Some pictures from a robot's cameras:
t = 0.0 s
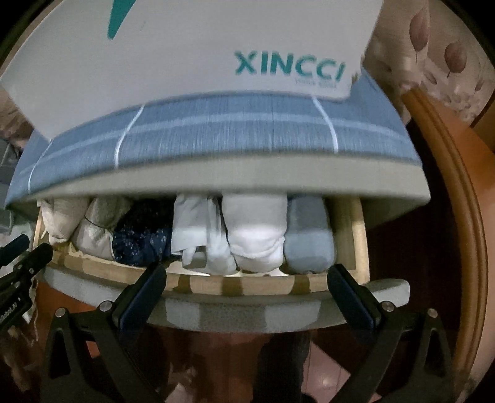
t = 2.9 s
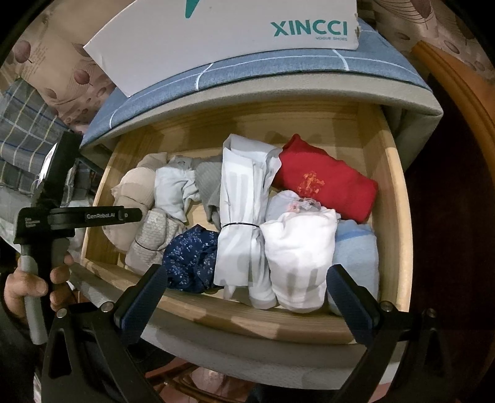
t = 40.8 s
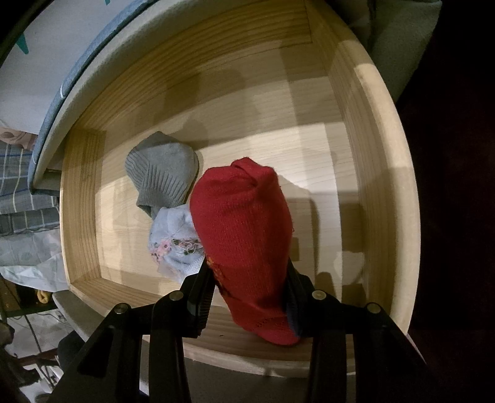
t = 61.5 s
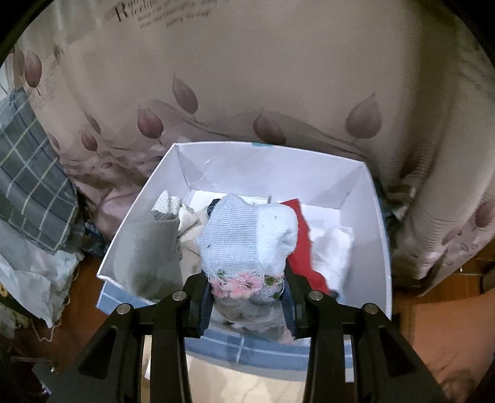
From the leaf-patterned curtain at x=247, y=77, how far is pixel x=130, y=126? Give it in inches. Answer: 12.1 inches
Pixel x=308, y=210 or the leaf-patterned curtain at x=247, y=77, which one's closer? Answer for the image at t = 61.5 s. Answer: the leaf-patterned curtain at x=247, y=77
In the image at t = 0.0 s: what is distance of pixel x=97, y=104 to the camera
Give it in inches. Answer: 4.2 inches
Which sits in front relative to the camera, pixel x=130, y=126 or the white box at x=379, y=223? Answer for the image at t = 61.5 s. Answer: the white box at x=379, y=223
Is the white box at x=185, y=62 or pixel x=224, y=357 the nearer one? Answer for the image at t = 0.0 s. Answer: the white box at x=185, y=62
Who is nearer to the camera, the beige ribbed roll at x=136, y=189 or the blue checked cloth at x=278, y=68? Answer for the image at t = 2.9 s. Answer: the blue checked cloth
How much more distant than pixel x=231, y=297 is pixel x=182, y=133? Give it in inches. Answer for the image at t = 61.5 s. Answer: 12.0 inches
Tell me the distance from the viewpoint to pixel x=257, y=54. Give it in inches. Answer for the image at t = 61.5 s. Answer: 6.9 inches
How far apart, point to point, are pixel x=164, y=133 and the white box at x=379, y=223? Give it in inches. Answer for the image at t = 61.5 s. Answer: 18.1 inches
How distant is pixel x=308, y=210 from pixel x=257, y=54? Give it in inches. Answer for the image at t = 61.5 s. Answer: 10.1 inches
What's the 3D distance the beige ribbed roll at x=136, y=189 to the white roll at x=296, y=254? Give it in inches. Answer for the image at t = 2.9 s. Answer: 9.5 inches
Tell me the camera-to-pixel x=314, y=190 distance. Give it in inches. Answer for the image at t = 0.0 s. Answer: 3.6 inches
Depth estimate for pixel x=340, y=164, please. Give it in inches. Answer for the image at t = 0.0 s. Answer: 3.9 inches
